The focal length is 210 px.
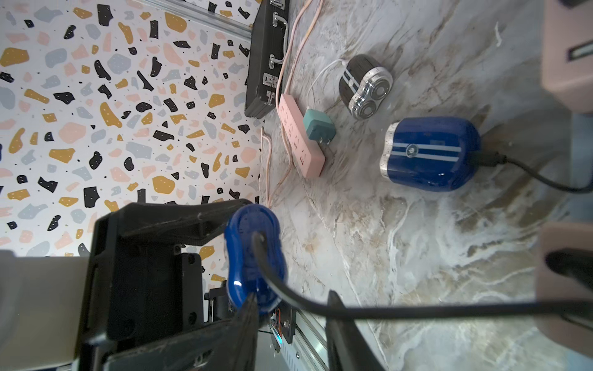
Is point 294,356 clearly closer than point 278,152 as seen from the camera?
Yes

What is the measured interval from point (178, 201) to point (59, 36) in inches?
20.69

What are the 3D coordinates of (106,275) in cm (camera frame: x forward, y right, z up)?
(12.1, -10.8, -4.9)

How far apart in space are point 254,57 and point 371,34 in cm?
47.1

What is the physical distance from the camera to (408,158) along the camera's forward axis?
0.170 meters

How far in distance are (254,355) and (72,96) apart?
2.778ft

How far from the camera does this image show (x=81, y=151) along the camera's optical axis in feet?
1.970

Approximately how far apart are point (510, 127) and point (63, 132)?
91.4 cm

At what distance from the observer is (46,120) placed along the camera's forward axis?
570 mm

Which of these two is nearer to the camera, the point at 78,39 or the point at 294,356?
the point at 294,356

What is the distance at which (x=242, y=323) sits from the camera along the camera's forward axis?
0.074 metres

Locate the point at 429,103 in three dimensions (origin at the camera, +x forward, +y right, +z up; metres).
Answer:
(0.193, 0.128, 0.070)

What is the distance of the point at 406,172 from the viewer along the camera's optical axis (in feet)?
0.566

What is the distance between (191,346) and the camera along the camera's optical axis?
10.2 centimetres

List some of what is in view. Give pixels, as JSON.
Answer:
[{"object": "black cable", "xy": [417, 310]}]

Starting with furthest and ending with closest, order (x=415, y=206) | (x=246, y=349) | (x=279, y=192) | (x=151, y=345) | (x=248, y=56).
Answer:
1. (x=248, y=56)
2. (x=279, y=192)
3. (x=415, y=206)
4. (x=151, y=345)
5. (x=246, y=349)

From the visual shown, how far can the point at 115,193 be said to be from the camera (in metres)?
0.633

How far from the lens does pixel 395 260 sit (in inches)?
8.37
